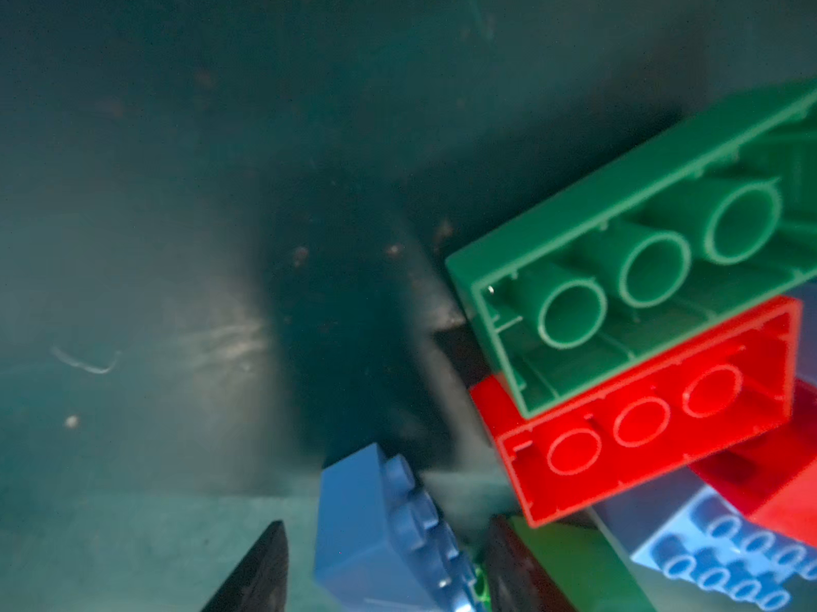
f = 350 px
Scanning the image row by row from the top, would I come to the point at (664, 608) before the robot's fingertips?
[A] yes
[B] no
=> B
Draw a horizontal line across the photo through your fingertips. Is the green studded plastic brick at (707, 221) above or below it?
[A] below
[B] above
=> B
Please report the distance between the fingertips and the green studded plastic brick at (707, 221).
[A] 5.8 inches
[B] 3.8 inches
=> B
